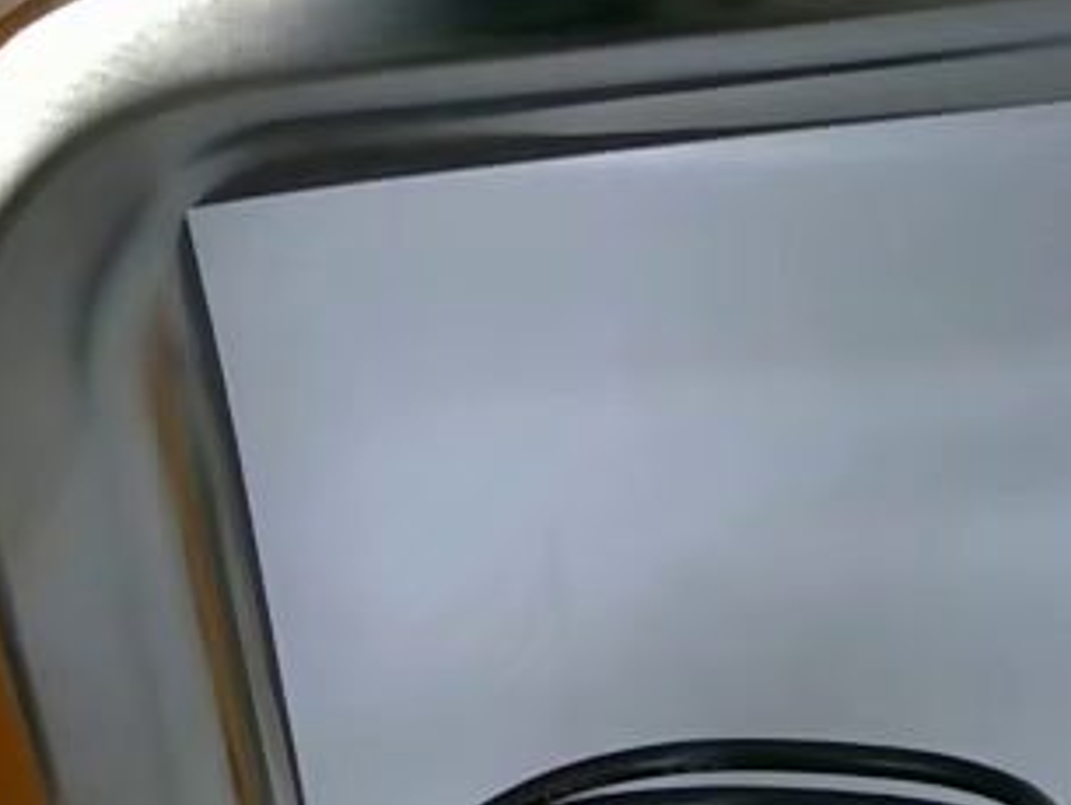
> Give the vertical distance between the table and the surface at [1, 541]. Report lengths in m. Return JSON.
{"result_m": 0.028}
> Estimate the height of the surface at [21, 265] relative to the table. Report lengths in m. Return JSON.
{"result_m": 0.028}
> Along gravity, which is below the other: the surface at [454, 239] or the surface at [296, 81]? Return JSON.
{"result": "surface at [454, 239]"}
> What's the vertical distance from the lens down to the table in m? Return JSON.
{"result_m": 0.137}
